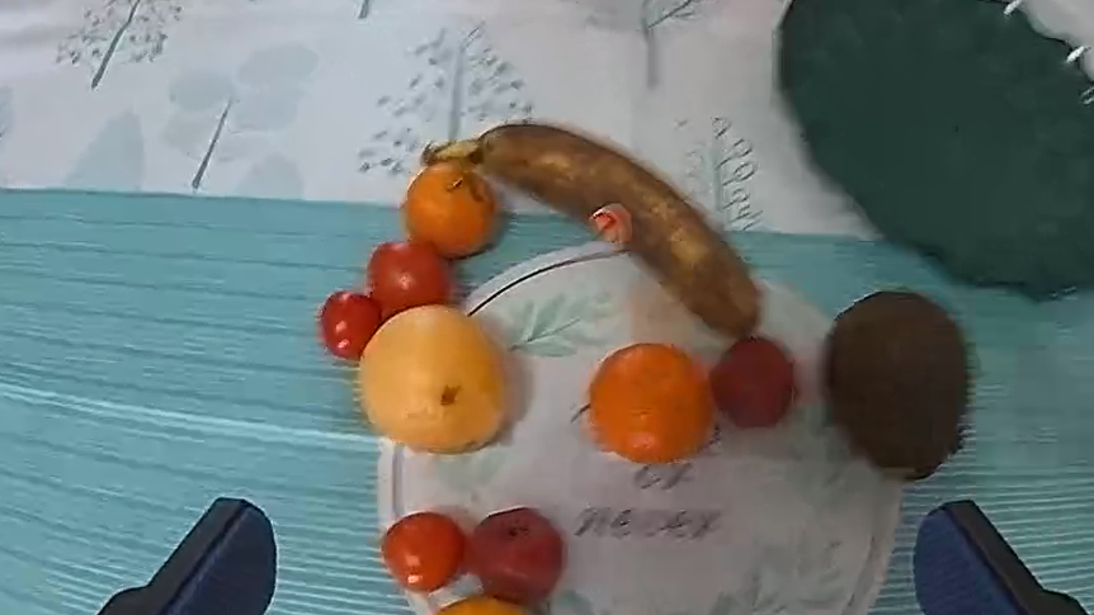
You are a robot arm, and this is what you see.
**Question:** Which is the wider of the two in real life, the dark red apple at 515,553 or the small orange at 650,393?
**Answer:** The small orange.

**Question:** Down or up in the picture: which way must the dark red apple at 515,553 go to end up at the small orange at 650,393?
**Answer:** Up.

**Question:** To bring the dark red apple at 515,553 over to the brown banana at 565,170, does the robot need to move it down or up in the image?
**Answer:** Up.

